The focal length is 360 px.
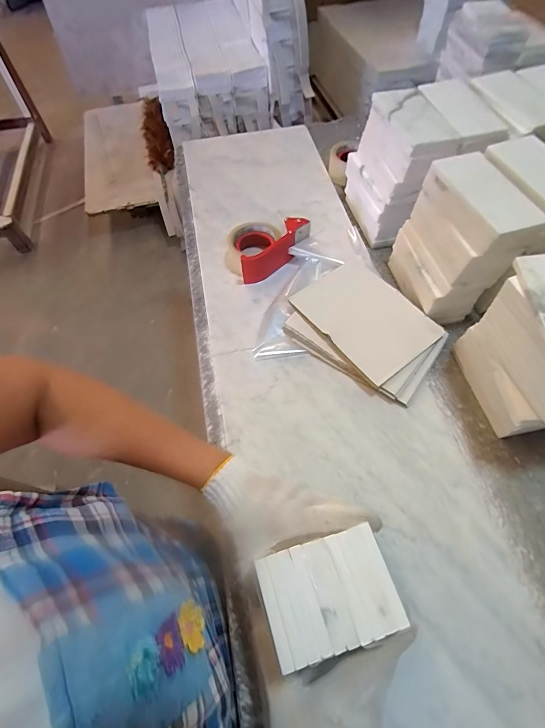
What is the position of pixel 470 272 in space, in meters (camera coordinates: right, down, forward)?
(0.271, -0.125, 0.488)

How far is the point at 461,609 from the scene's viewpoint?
39.2cm

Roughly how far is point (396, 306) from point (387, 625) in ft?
1.405

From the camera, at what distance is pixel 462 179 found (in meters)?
0.470

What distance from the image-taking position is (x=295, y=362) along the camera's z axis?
54.9 cm

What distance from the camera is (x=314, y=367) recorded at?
0.543 metres

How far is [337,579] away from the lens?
0.280m

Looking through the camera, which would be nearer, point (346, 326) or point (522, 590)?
point (522, 590)

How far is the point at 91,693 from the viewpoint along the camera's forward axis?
0.140m

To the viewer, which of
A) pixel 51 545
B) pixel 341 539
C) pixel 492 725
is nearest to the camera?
pixel 51 545

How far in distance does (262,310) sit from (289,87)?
1545mm

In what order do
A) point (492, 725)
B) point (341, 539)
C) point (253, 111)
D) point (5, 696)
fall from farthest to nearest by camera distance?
point (253, 111) > point (492, 725) > point (341, 539) > point (5, 696)

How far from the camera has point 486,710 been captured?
1.155ft

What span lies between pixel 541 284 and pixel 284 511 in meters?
0.359

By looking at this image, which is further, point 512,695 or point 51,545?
point 512,695

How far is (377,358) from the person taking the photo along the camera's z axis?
531 mm

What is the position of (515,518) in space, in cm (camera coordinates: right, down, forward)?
(30.7, 19.5, 44.9)

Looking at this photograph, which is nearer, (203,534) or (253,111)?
(203,534)

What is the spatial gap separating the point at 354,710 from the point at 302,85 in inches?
76.28

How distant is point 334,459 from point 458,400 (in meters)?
0.212

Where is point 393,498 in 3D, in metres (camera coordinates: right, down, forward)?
(0.152, 0.169, 0.447)

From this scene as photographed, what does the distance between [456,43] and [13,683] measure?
115.9cm

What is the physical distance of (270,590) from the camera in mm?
279
